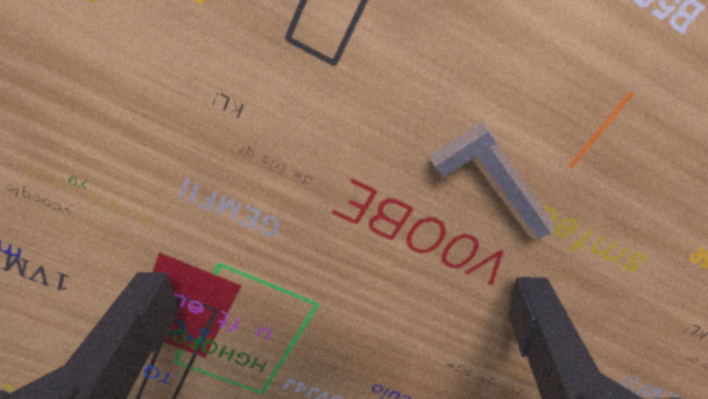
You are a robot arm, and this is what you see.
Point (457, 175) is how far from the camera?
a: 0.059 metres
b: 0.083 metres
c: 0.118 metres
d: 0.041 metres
c
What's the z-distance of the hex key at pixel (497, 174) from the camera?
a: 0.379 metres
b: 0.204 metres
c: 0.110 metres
c
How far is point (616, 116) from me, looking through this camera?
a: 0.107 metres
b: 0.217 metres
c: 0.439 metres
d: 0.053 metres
a
